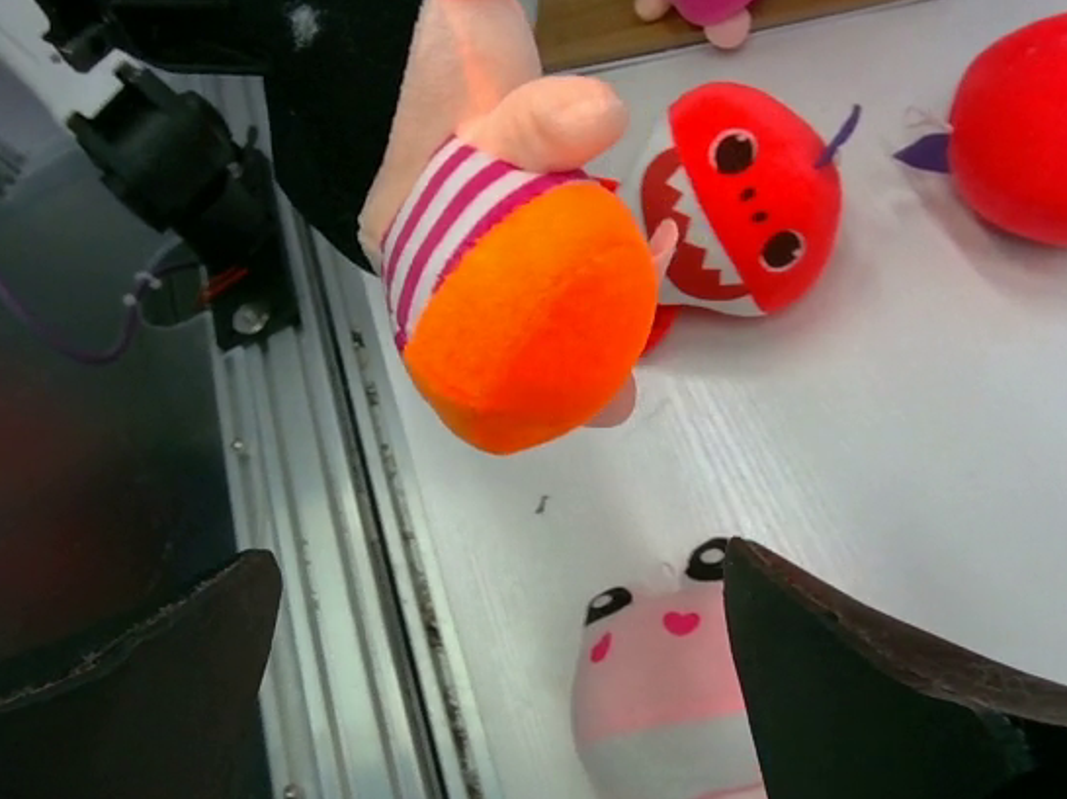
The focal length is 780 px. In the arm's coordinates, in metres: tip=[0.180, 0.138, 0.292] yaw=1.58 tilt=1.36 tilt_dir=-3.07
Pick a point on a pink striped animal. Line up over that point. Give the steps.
Pink striped animal: at (663, 737)
Spot straight below the gripper: (658, 721)
Offset right in the picture ≈ 0.001 m
Offset up in the picture ≈ -0.006 m
Picture right, in the arm's axes = (cos(yaw), sin(yaw)) = (cos(1.58), sin(1.58)) = (-0.009, 1.000)
Picture up, in the arm's axes = (-sin(yaw), cos(yaw)) = (-1.000, -0.009)
Move = offset right × picture right + offset up × picture up = 0.001 × (-0.009, 1.000) + (-0.006) × (-1.000, -0.009) = (0.006, 0.001) m
New position = tip + move = (0.180, 0.138) + (0.006, 0.001) = (0.186, 0.139) m
Distance to move = √(0.006² + 0.001²) = 0.006 m
Lined up before moving (within 0.02 m)? 0.006 < 0.02, so yes
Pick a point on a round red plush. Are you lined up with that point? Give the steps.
Round red plush: at (1050, 112)
Spot straight below the gripper: (658, 721)
Offset right in the picture ≈ 0.213 m
Offset up in the picture ≈ 0.263 m
Picture right, in the arm's axes = (cos(yaw), sin(yaw)) = (cos(1.58), sin(1.58)) = (-0.009, 1.000)
Picture up, in the arm's axes = (-sin(yaw), cos(yaw)) = (-1.000, -0.009)
Move = offset right × picture right + offset up × picture up = 0.213 × (-0.009, 1.000) + 0.263 × (-1.000, -0.009) = (-0.265, 0.211) m
New position = tip + move = (0.180, 0.138) + (-0.265, 0.211) = (-0.085, 0.349) m
Distance to move = √((-0.265)² + 0.211²) = 0.339 m
Lined up (within 0.02 m)? 0.339 ≥ 0.02, so no
